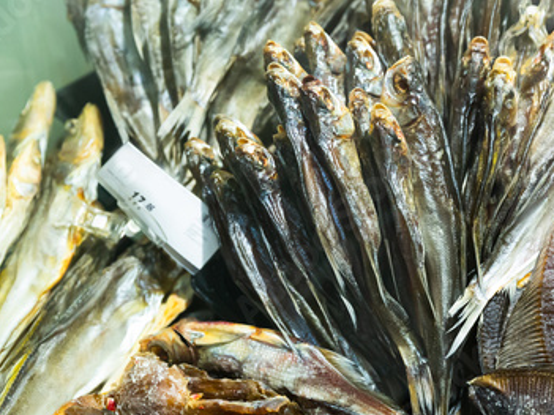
- What's the depth of the white price tag at (161, 207) in this frame? [cm] Round it.
= 59
- Now find how far the fish tail at (467, 314) is from the spot at pixel (534, 335). [cm] Round it.
= 4
- please estimate depth for the spot at pixel (292, 119)
[cm] Round it.
= 55
